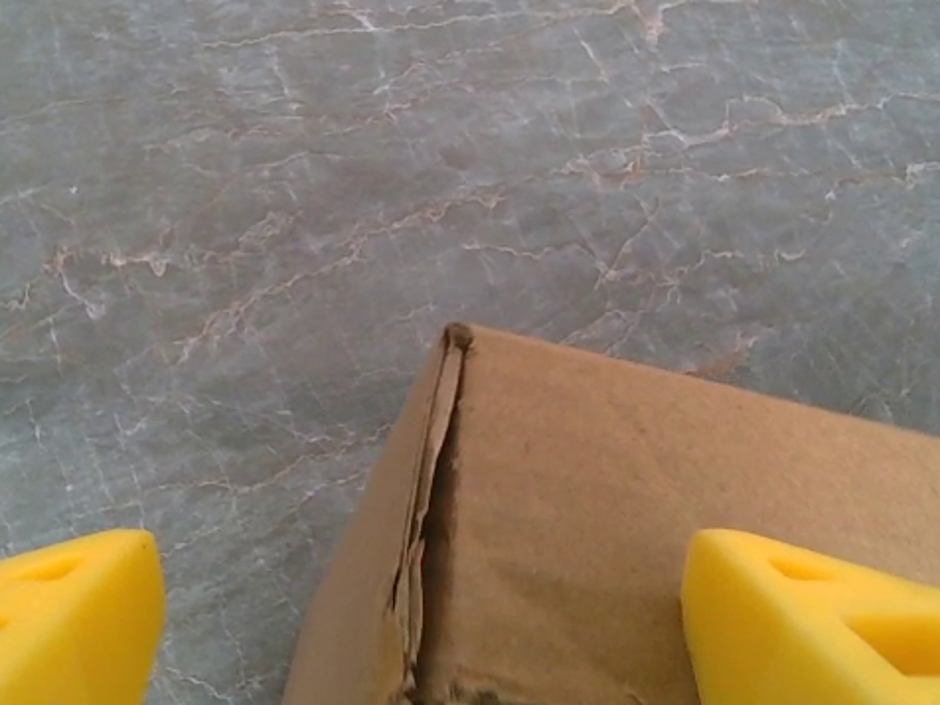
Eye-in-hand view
Exercise: find the lateral displacement from the fingertips to the cardboard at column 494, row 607. Report lengths in cm.
It's 0.9 cm to the right.
How much up-down offset separates the cardboard from the TCP's approach line in the tool frame in cm?
About 0.2 cm down.
The cardboard — depth in cm?
Its depth is about 9.1 cm.
